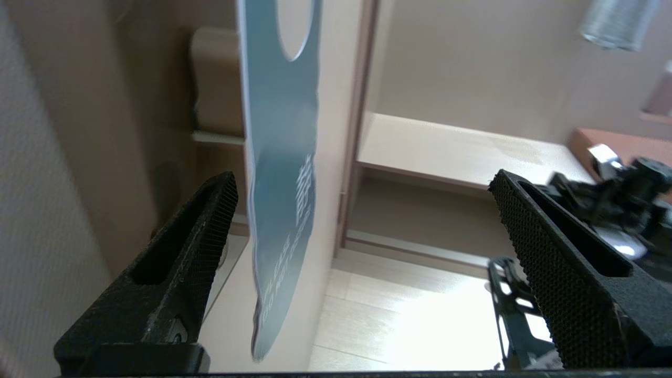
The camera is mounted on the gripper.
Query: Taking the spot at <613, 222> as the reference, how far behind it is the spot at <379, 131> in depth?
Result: 0.89m.
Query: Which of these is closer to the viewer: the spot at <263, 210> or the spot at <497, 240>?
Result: The spot at <263, 210>.
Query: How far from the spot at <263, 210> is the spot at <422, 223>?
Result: 1.47m.
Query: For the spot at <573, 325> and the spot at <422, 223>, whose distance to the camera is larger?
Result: The spot at <422, 223>.
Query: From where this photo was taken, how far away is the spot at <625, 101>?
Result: 1.36m.
